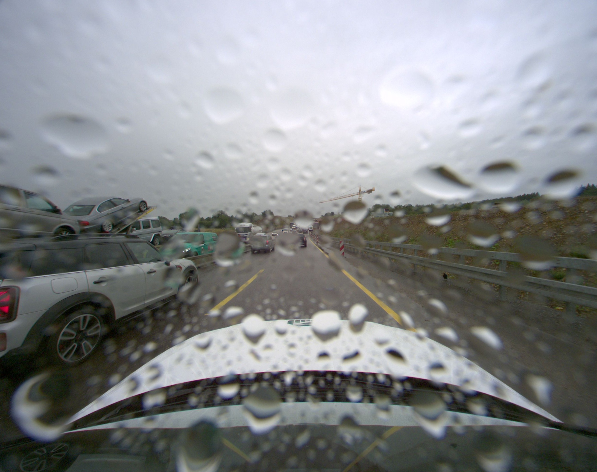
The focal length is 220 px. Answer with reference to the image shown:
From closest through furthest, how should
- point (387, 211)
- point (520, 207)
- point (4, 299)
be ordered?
point (4, 299) → point (520, 207) → point (387, 211)

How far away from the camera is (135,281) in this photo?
12.0ft

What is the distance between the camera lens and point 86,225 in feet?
31.9

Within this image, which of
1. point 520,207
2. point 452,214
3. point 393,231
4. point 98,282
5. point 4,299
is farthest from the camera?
point 393,231

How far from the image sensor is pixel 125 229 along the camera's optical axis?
12.8 m

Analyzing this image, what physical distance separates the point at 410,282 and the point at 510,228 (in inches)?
414

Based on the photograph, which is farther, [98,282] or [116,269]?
[116,269]

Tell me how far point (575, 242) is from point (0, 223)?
67.5 ft

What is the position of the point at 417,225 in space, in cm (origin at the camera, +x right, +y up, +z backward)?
(1267, 95, -2477)

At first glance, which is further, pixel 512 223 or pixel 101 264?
pixel 512 223

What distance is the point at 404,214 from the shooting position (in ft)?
104

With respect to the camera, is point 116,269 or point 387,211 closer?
point 116,269

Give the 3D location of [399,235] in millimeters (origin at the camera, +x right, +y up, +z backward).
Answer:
(11120, -146, -25577)

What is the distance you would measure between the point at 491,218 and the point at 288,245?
71.2 ft

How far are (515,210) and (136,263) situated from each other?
19.5 metres

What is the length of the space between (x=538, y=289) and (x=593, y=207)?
11.0 meters

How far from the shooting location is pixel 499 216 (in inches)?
587

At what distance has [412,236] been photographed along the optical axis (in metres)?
22.5

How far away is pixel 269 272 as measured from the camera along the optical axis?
9.16 metres

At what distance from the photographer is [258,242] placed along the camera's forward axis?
18.9 m

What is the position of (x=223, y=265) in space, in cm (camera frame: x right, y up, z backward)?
(-430, -163, -1209)

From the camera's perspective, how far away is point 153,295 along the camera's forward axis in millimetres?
4130

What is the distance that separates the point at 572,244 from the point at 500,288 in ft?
24.6
